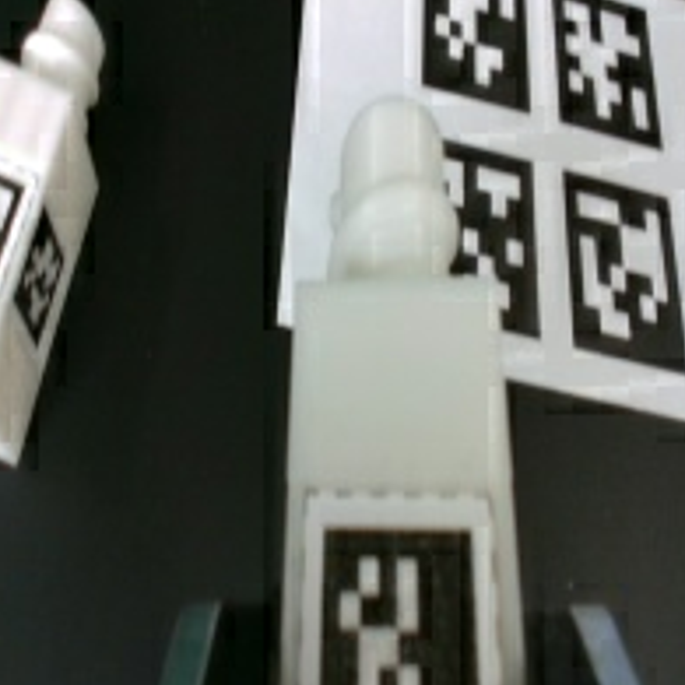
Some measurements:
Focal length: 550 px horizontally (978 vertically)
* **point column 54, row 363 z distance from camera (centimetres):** 18.7
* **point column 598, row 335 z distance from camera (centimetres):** 21.5
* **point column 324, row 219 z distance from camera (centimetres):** 21.3
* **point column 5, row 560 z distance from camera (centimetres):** 17.0
